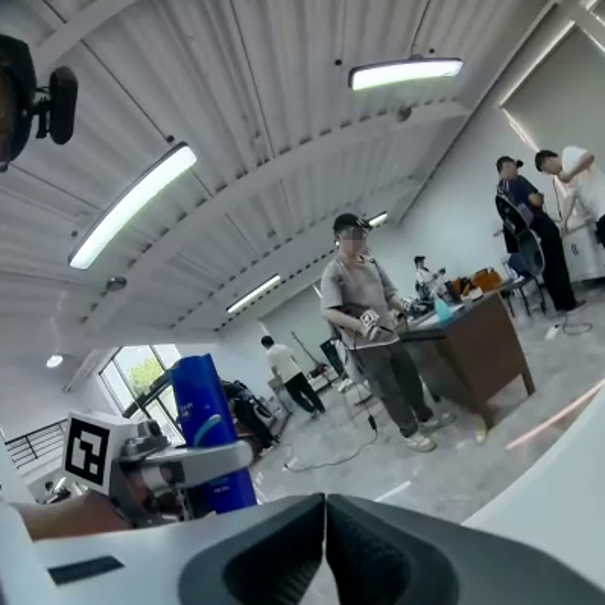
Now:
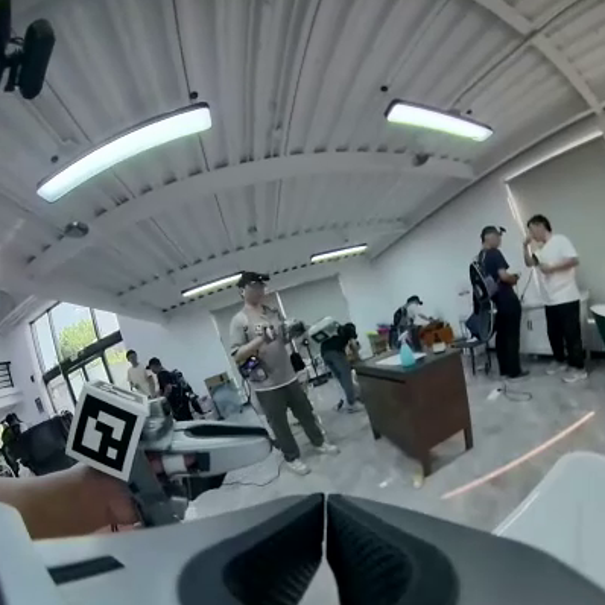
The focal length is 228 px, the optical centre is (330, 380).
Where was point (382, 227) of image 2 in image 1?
[395, 190]
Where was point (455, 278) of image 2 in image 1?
[486, 219]
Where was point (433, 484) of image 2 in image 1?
[497, 436]
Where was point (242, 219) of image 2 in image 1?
[259, 227]
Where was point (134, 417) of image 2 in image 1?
moved
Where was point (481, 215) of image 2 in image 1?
[489, 147]
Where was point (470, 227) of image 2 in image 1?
[483, 162]
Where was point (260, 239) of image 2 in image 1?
[282, 240]
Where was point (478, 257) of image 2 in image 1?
[501, 188]
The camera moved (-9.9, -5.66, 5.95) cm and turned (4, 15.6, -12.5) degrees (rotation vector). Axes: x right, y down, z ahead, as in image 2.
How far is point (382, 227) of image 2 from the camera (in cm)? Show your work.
In image 1: (395, 190)
Lens distortion: too large to triangulate
Depth ≈ 396.3 cm
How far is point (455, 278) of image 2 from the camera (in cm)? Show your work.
In image 1: (486, 219)
Lens distortion: too large to triangulate
Depth ≈ 365.6 cm
